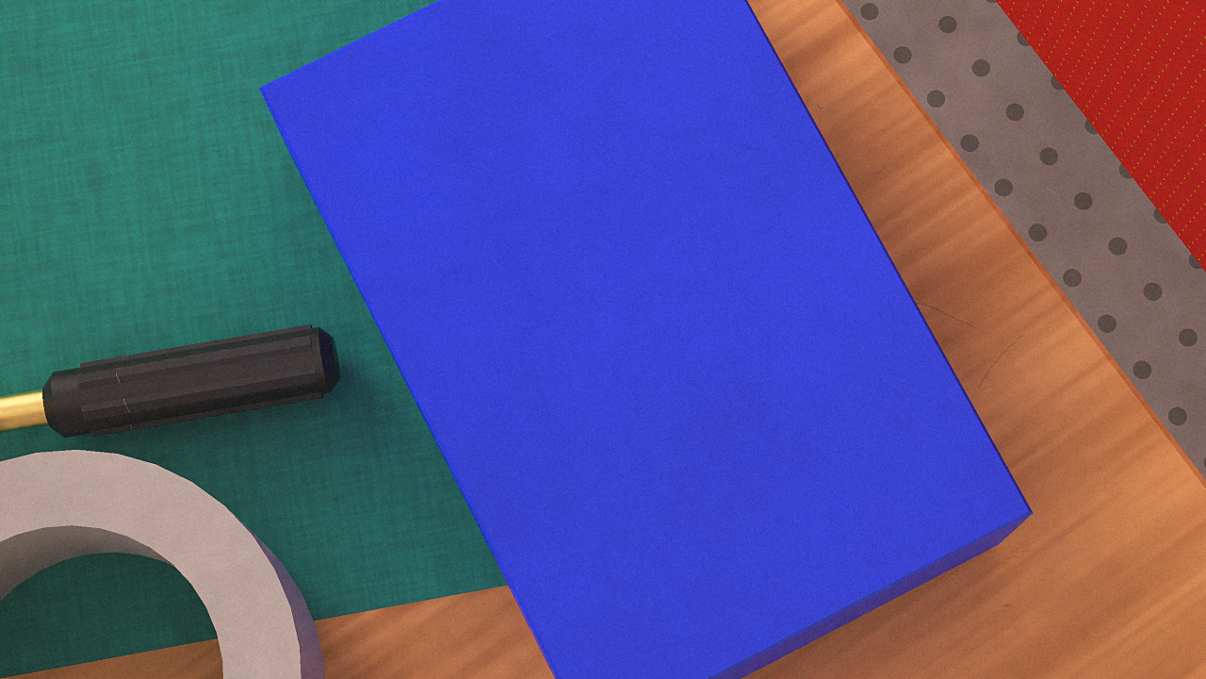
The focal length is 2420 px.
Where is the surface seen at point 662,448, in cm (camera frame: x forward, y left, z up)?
(57.0, -1.4, -2.6)

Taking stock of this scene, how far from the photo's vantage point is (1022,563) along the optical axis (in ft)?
2.034

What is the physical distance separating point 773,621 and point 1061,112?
0.963 metres

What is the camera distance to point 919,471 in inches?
22.37

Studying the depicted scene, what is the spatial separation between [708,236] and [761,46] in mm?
50

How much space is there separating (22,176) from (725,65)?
194mm

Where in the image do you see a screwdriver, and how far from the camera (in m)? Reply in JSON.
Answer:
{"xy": [179, 384], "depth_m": 0.614}

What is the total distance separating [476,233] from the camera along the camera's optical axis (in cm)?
58.2

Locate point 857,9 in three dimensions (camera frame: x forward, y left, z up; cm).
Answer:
(148.7, -15.7, 20.3)

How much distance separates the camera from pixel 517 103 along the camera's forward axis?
58.9 cm

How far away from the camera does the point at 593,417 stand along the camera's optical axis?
572 millimetres

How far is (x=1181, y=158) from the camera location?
1375 millimetres

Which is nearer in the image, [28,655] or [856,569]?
[856,569]

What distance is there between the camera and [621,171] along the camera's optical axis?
58.5 centimetres

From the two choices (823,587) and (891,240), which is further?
(891,240)

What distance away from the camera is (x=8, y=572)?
606 millimetres
